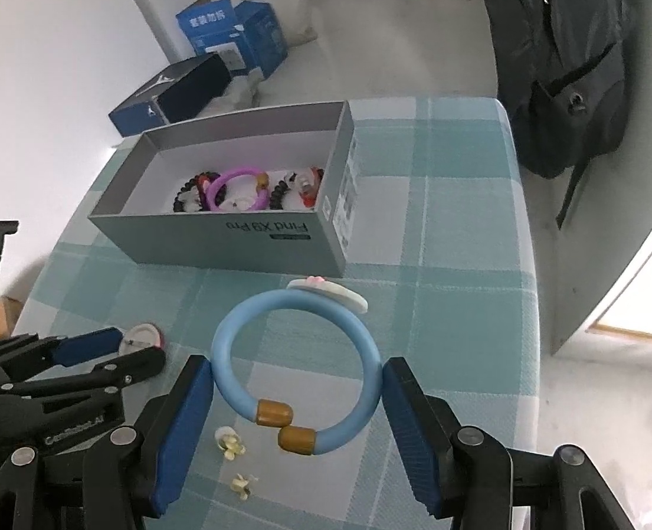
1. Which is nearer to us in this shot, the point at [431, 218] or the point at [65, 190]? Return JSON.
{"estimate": "point at [431, 218]"}
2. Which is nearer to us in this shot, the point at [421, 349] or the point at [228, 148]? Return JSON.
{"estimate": "point at [421, 349]"}
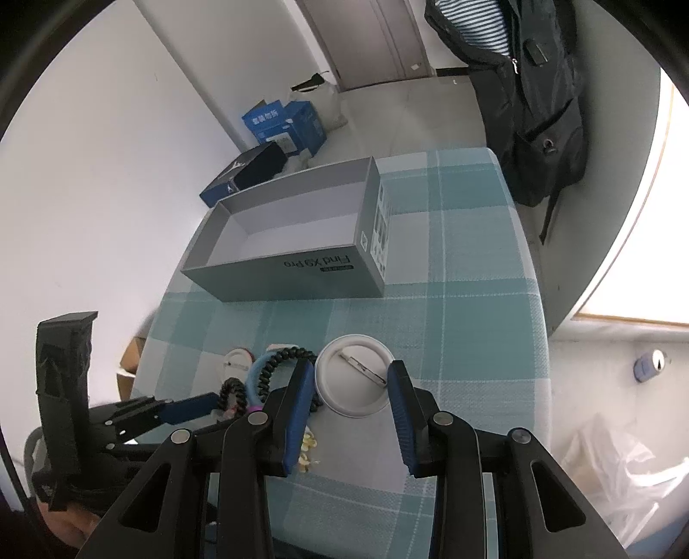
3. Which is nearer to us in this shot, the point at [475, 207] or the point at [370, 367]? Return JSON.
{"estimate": "point at [370, 367]"}
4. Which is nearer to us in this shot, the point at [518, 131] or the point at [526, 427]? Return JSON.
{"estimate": "point at [526, 427]"}
